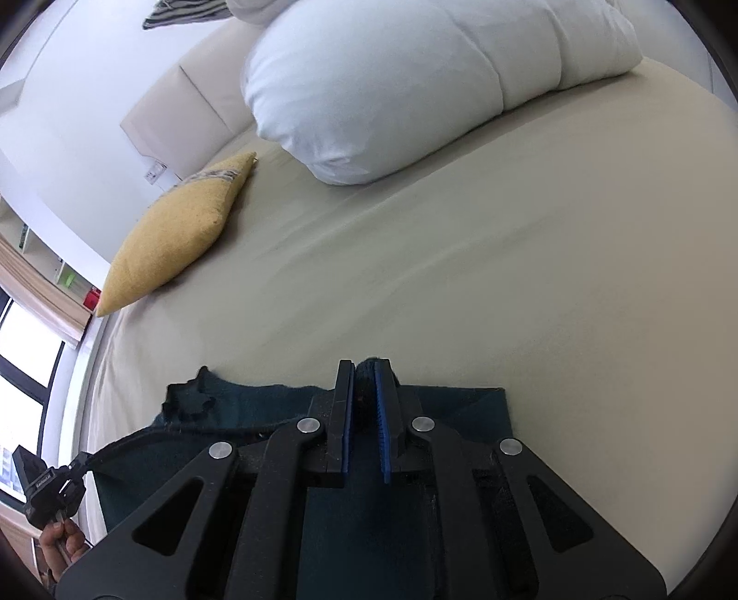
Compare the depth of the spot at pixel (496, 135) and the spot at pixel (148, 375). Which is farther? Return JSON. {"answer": "spot at pixel (148, 375)"}
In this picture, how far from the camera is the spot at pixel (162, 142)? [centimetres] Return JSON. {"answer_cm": 105.6}
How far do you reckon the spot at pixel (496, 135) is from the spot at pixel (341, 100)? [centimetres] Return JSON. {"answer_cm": 16.5}
